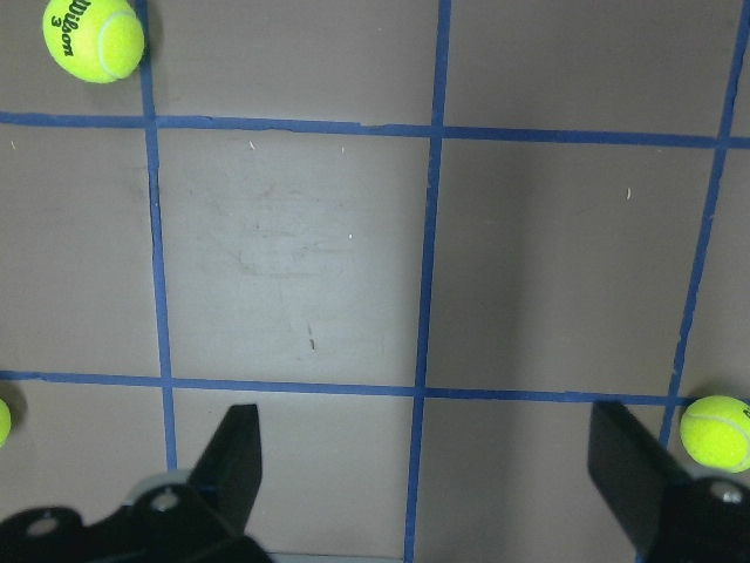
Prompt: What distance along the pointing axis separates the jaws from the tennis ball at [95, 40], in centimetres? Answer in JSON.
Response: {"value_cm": 25}

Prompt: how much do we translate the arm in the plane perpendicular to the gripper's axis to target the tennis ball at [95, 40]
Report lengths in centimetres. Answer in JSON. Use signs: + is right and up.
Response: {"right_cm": -22, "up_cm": 16}

